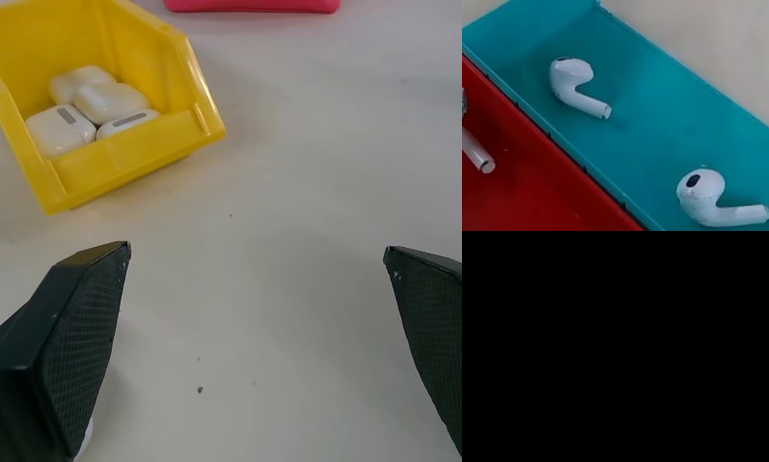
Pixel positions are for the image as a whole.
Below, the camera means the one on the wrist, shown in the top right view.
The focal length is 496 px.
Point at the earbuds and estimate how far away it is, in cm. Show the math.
Position in the image: (706, 196)
Endpoints: (681, 178), (748, 225)
Size in pixels = √((748 − 681)² + (225 − 178)²) = 82 px
True size ≈ 2.7 cm
Depth = focal length × true size ÷ size in pixels = 496 × 2.7 ÷ 82 = 16.3 cm
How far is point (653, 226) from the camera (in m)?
0.143
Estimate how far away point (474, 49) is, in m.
0.200
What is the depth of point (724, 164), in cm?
19.3
